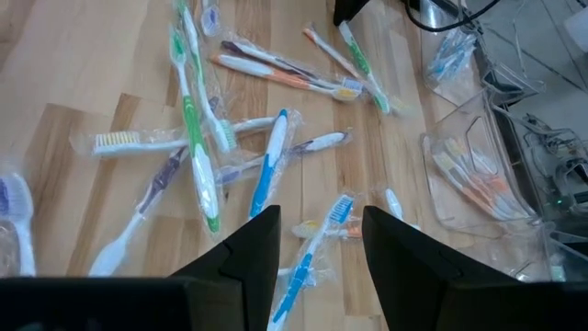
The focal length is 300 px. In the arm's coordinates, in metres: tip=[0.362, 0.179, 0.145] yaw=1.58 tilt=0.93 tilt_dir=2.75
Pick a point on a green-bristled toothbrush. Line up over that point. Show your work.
Green-bristled toothbrush: pixel (203, 171)
Spot straight below the gripper: (216, 270)
Offset right in the picture ≈ -0.025 m
Offset up in the picture ≈ 0.069 m
Picture right, in the arm's axes = (cos(yaw), sin(yaw)) = (cos(1.58), sin(1.58)) = (-0.009, 1.000)
Picture up, in the arm's axes = (-sin(yaw), cos(yaw)) = (-1.000, -0.009)
Move = offset right × picture right + offset up × picture up = -0.025 × (-0.009, 1.000) + 0.069 × (-1.000, -0.009) = (-0.069, -0.026) m
Target = tip + move = (0.362, 0.179) + (-0.069, -0.026) = (0.293, 0.153) m
Length of the move = √((-0.069)² + (-0.026)²) = 0.074 m
Lined up before moving (within 0.02 m)? 0.074 ≥ 0.02, so no
